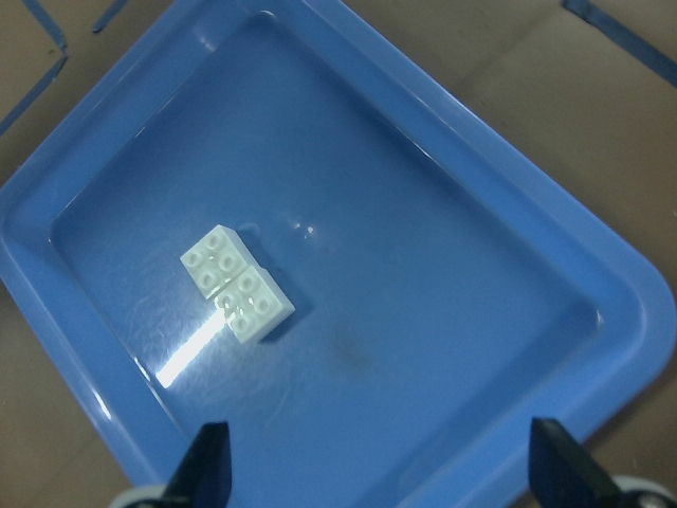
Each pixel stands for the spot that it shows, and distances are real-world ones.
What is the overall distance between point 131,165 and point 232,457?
0.200 m

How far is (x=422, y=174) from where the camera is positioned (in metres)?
0.276

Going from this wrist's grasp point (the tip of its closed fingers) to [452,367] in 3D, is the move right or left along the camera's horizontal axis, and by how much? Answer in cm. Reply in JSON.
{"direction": "right", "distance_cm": 4.6}

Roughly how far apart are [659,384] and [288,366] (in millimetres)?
187

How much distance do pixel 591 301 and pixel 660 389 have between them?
0.166ft

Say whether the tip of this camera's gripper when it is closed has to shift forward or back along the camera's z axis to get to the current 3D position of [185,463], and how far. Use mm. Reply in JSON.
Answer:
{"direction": "back", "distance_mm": 39}

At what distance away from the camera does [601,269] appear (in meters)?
0.222

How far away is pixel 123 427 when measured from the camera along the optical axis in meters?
0.270

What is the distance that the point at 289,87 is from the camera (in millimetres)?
309

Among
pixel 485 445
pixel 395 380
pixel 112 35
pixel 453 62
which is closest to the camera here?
pixel 485 445

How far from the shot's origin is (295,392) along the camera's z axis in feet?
0.906

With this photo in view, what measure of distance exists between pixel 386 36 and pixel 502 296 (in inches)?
6.69

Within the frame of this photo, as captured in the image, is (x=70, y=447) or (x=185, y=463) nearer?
(x=185, y=463)

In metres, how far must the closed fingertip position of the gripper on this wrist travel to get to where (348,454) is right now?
0.115

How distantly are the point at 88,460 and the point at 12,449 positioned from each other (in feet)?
0.203

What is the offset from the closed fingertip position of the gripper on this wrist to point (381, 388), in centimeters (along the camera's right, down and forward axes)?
(1.0, 1.5, 10.4)

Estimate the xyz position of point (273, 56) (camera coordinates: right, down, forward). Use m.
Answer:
(-0.043, -0.127, 0.316)

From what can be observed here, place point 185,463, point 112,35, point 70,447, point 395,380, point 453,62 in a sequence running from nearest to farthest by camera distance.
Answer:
point 185,463
point 395,380
point 453,62
point 70,447
point 112,35

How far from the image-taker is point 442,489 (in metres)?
0.239

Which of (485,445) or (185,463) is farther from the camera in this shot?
(485,445)

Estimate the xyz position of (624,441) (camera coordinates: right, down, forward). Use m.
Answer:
(0.134, 0.089, 0.231)

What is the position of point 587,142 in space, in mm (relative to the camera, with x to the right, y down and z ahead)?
(129, -59, 257)

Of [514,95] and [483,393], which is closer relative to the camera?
[483,393]

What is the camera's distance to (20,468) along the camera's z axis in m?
0.319

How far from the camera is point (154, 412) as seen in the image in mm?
291

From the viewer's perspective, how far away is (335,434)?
0.874 feet

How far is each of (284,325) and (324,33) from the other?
0.172 meters
